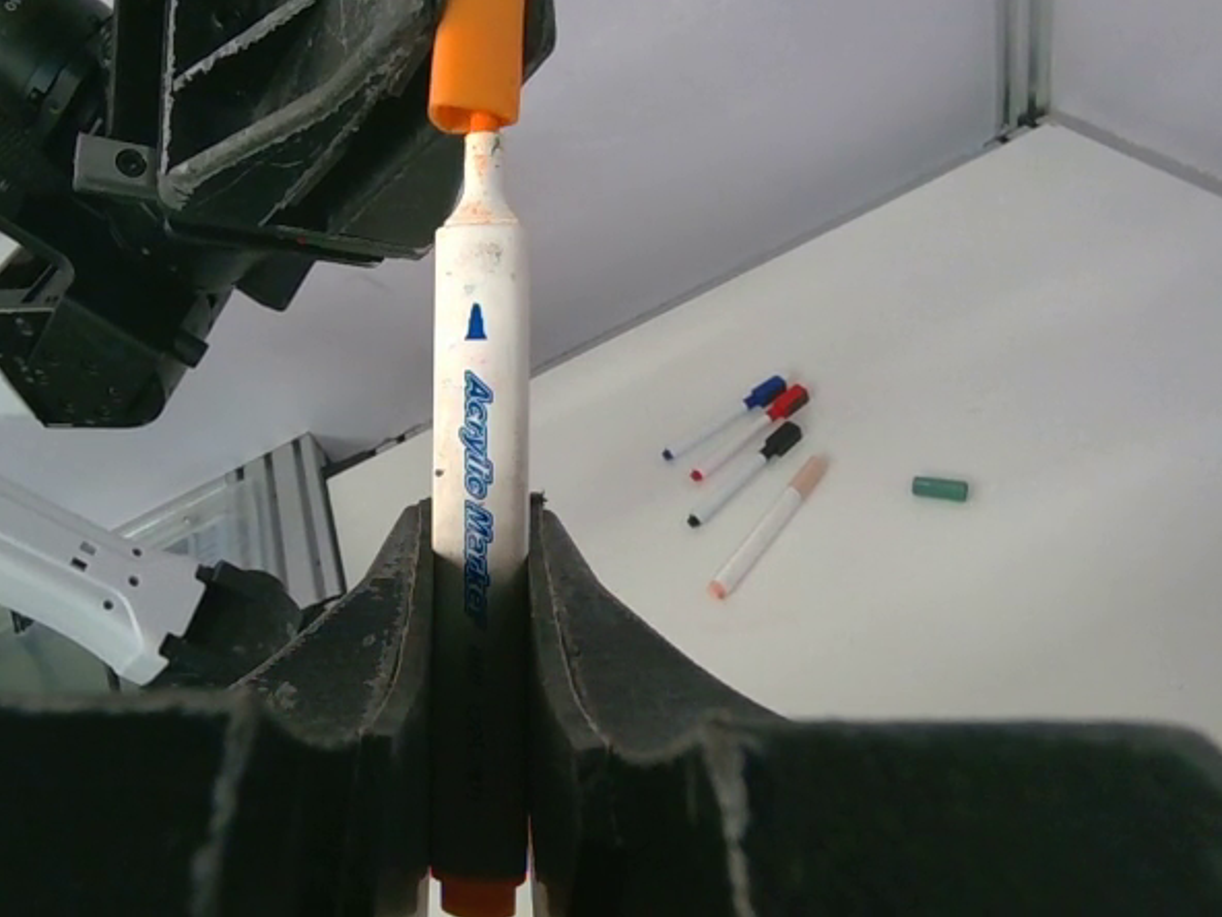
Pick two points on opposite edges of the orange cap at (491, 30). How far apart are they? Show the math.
Actual size ≈ 1.1 cm
Endpoints: (439, 28), (523, 32)
Size in the image = √((523 - 439)² + (32 - 28)²) = 84 px
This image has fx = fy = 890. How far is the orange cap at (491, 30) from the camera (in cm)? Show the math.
Depth = focal length × actual size / size in the image = 890 × 1.1 / 84 = 11.7 cm
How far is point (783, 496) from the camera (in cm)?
59.0
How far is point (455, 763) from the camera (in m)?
0.107
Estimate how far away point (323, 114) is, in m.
0.143
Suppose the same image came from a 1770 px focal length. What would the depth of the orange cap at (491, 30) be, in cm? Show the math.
Depth = focal length × actual size / size in the image = 1770 × 1.1 / 84 = 23.2 cm
